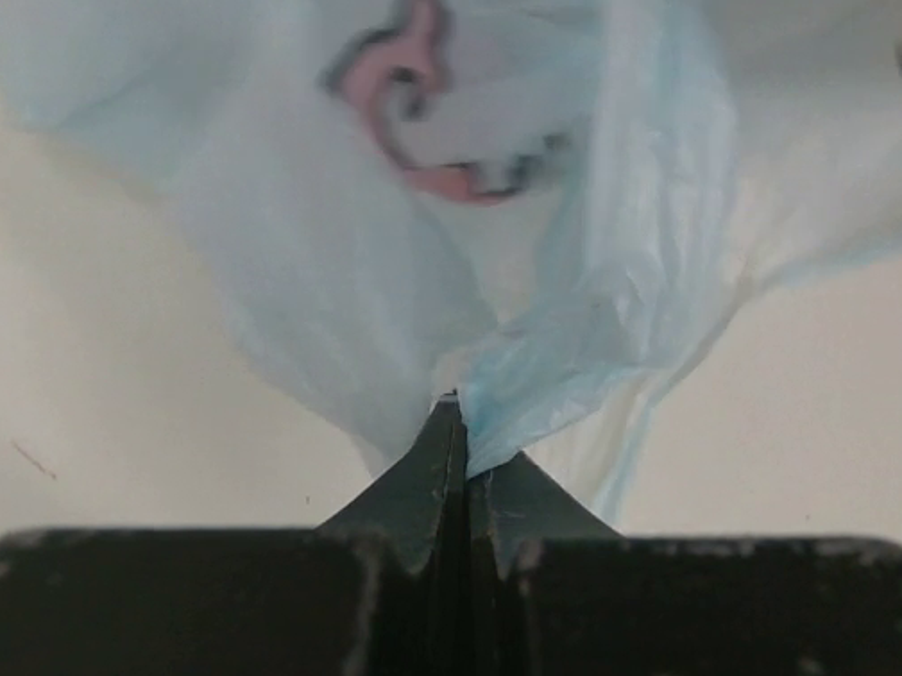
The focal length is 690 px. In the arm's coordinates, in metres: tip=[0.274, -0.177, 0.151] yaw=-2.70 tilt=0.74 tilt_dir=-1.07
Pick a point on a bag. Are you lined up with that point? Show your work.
Bag: pixel (455, 147)
Where the gripper would land if it went straight down: (486, 312)
Error right in the image: about -0.011 m
Error up in the image: about 0.067 m
Image right, in the arm's axes = (cos(yaw), sin(yaw)) = (cos(-2.70), sin(-2.70)) = (-0.904, -0.427)
Image up, in the arm's axes = (-sin(yaw), cos(yaw)) = (0.427, -0.904)
Move = error right * image right + error up * image up = -0.011 * (-0.904, -0.427) + 0.067 * (0.427, -0.904) = (0.039, -0.056) m
Goal = tip + move = (0.274, -0.177) + (0.039, -0.056) = (0.313, -0.233) m
Distance to move = sqrt(0.039^2 + (-0.056)^2) = 0.068 m
Lined up (within 0.02 m)? 0.068 >= 0.02, so no
